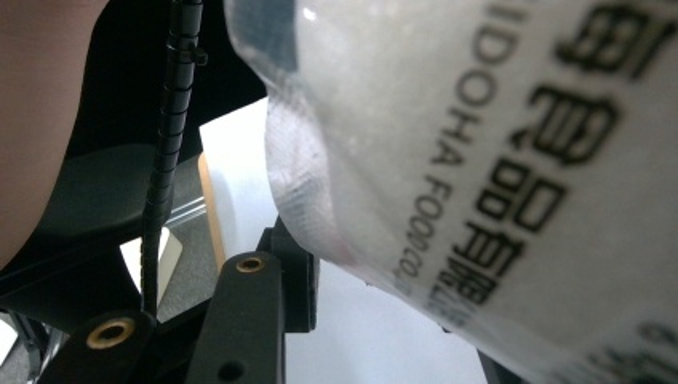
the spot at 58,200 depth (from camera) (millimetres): 220
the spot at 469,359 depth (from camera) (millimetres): 177
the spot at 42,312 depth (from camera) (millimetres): 238
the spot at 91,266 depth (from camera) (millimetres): 235
